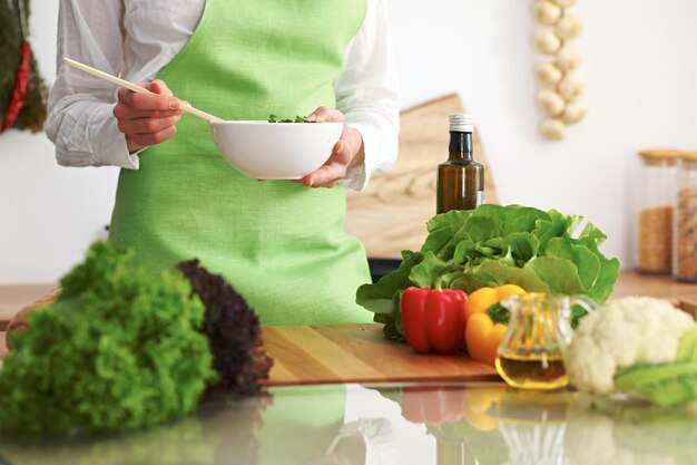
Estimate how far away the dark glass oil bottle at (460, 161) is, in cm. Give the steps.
Endpoints: (460, 113), (460, 210)
Physical span ≈ 12.2 cm
Apparent span = 210 - 113 = 97 px
Focal length ≈ 1650 px
Distance from the camera = focal length · physical span / apparent span = 1650 · 12.2 / 97 = 207.5 cm
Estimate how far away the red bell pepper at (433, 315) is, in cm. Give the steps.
Endpoints: (447, 265), (447, 353)
Physical span ≈ 9.9 cm
Apparent span = 353 - 265 = 88 px
Distance from the camera = focal length · physical span / apparent span = 1650 · 9.9 / 88 = 185.6 cm
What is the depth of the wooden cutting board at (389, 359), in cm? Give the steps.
Endpoints: (268, 375), (496, 371)
Physical span ≈ 25.1 cm
Apparent span = √((496 - 268)² + (375 - 371)²) = 228 px
Distance from the camera = focal length · physical span / apparent span = 1650 · 25.1 / 228 = 181.6 cm
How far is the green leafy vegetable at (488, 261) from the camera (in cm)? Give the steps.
Endpoints: (360, 306), (618, 259)
Physical span ≈ 30.9 cm
Apparent span = √((618 - 360)² + (306 - 259)²) = 262 px
Distance from the camera = focal length · physical span / apparent span = 1650 · 30.9 / 262 = 194.6 cm
